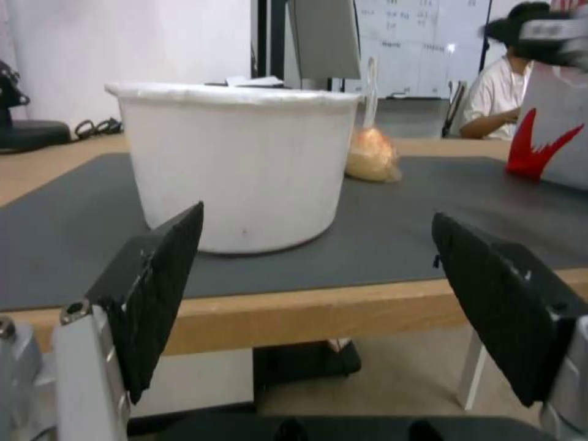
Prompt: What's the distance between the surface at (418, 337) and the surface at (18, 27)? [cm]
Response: approx 165.1 centimeters

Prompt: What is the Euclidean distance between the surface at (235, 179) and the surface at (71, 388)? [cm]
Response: approx 17.3 centimeters

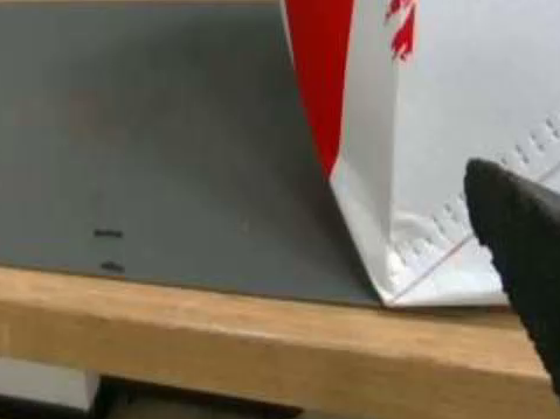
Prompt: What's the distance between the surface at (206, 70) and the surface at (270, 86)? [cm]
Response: approx 5.8 centimeters

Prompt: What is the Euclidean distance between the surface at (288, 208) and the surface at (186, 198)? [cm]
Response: approx 5.4 centimeters

